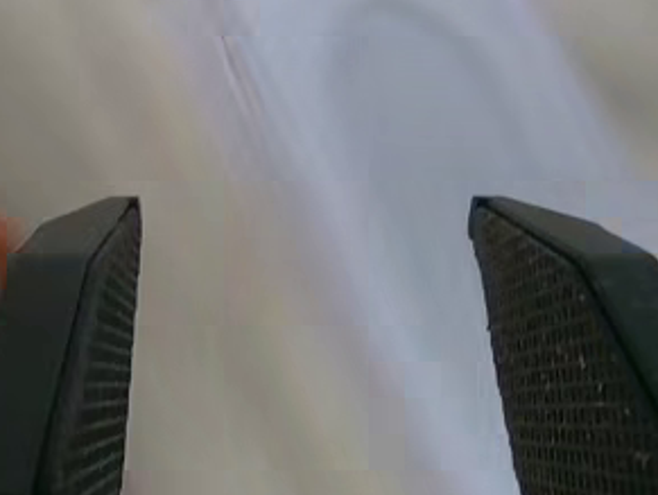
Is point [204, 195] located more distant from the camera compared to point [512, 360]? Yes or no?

yes

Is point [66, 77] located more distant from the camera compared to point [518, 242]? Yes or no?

yes

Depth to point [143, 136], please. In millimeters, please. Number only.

178

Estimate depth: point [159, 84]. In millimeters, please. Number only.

183

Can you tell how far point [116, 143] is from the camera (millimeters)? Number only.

174

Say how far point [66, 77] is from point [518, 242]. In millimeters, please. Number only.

113

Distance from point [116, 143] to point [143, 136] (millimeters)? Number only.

6

